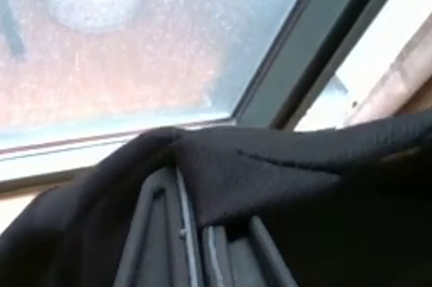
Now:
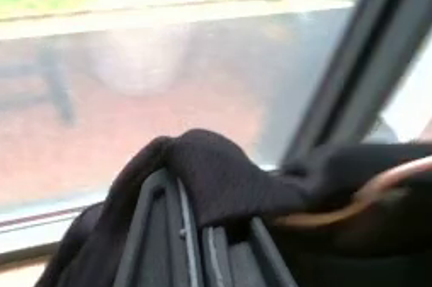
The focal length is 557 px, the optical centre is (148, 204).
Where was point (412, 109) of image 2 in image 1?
[365, 65]
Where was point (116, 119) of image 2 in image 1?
[72, 56]
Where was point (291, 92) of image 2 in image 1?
[251, 39]
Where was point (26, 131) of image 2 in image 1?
out of view
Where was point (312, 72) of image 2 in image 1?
[273, 19]
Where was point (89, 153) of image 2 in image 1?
[41, 90]
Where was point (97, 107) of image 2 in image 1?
[53, 41]
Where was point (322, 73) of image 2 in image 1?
[283, 22]
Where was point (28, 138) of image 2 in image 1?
out of view
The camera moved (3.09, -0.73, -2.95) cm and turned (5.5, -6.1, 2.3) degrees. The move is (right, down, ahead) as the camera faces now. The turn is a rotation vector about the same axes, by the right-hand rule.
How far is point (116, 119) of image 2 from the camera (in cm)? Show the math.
Same point in image 1: (72, 56)
Lens distortion: small
Without the rotation = (72, 56) rotated by (-5.5, 6.1, -2.3) degrees = (128, 115)
Disparity in x = 128 - 116 = 12 px
Pixels from centre = 128 - 148 = -20 px
Depth = (focal length * move right - pixels from centre * move ahead) / disparity = (557 * 3.09 - (-20) * (-2.95)) / 12 = (1721.13 - 59) / 12 = 1662.13 / 12 = 138.5 cm
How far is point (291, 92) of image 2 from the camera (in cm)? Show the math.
Same point in image 1: (251, 39)
Lens distortion: small
Without the rotation = (251, 39) rotated by (-5.5, 6.1, -2.3) degrees = (305, 87)
Disparity in x = 305 - 291 = 14 px
Pixels from centre = 305 - 148 = 157 px
Depth = (focal length * move right - pixels from centre * move ahead) / disparity = (557 * 3.09 - 157 * (-2.95)) / 14 = (1721.13 - (-463.15)) / 14 = 2184.28 / 14 = 156.0 cm
